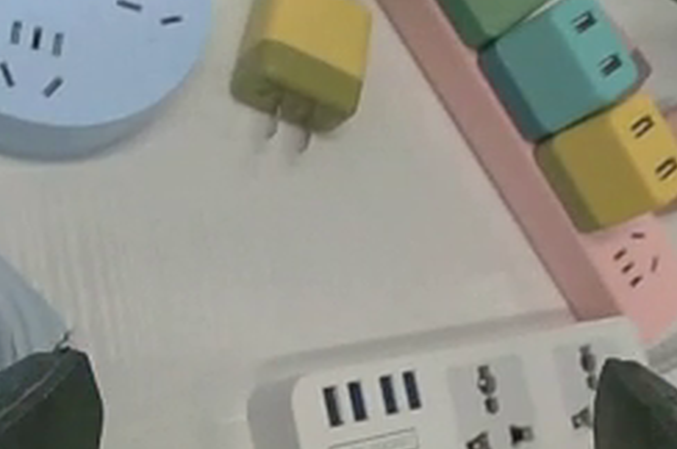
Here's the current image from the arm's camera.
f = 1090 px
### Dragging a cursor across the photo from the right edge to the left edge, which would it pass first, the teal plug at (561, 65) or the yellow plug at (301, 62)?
The teal plug.

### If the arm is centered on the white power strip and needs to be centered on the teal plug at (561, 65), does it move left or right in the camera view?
Right.

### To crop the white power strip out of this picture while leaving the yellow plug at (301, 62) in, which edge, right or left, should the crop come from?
Right.

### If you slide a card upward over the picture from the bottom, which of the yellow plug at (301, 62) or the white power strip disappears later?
The yellow plug.

